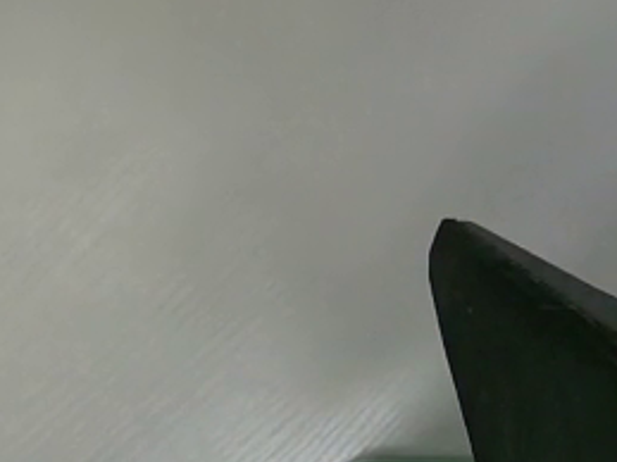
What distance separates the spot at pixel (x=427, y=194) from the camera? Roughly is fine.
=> 37 centimetres
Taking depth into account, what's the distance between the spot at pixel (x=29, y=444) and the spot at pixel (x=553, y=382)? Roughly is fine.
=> 32 centimetres
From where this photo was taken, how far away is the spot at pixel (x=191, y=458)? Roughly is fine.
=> 38 centimetres
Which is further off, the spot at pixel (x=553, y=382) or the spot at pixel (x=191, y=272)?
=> the spot at pixel (x=191, y=272)
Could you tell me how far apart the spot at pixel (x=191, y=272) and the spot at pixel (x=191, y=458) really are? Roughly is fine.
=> 7 centimetres
